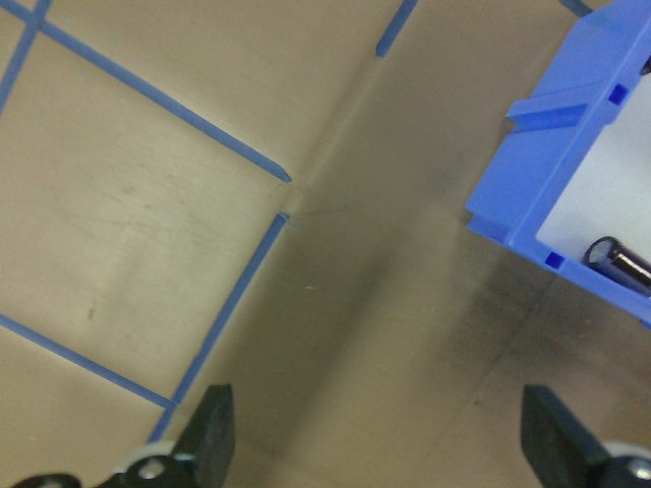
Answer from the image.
The 3D distance between pixel x=302, y=216 and pixel x=244, y=209 comes to 5 cm.
The segment joining pixel x=252, y=248 and pixel x=93, y=237 has a length of 14 cm.
Pixel x=252, y=248 lies at roughly 41 cm from the camera.
The camera is separated from pixel x=302, y=216 by 40 cm.
The depth at pixel x=84, y=260 is 41 cm.
Taking depth into account, pixel x=84, y=260 and pixel x=315, y=306 are 20 cm apart.
